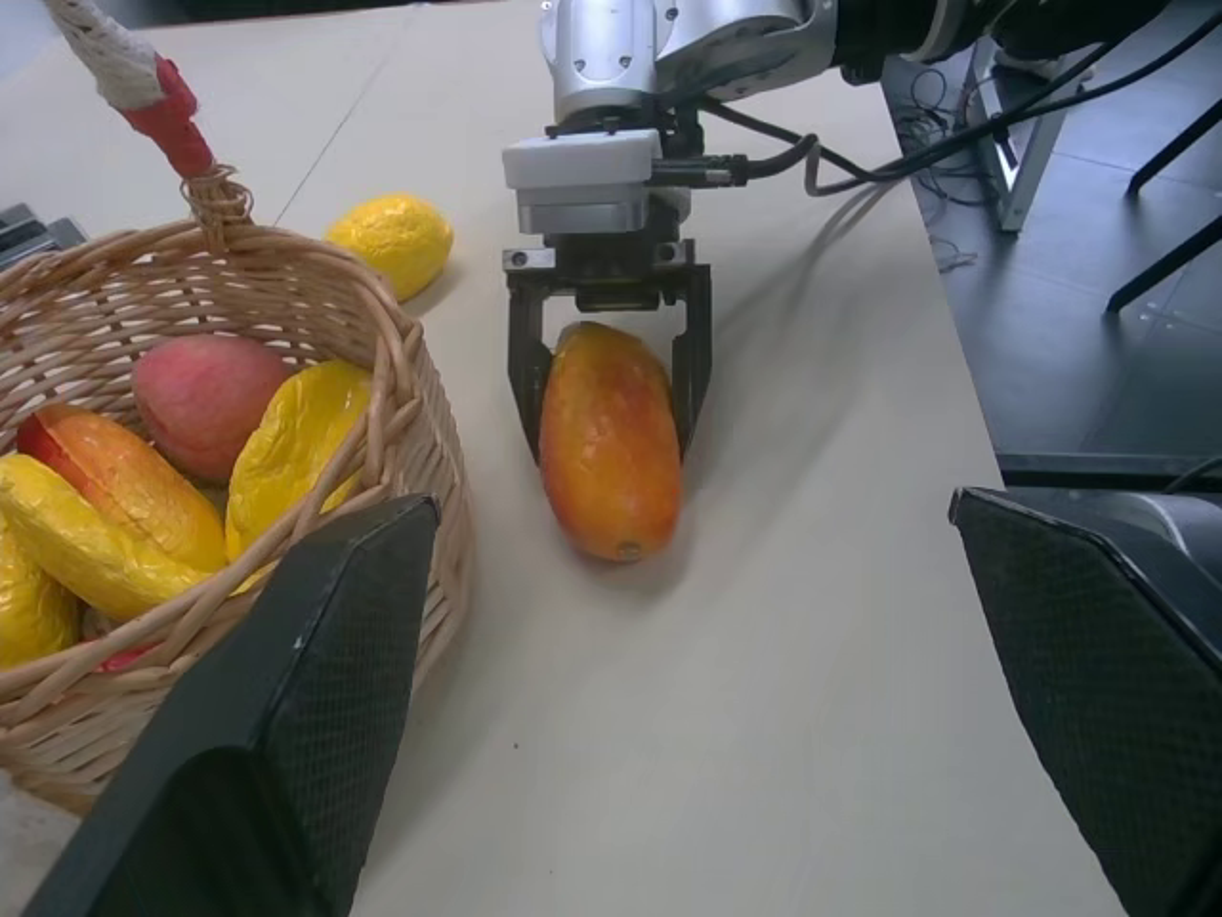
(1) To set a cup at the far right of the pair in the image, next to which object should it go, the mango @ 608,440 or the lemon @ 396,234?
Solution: the mango
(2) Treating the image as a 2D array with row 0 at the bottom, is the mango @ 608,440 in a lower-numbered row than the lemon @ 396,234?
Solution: yes
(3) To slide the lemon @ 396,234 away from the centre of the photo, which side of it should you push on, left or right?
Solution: right
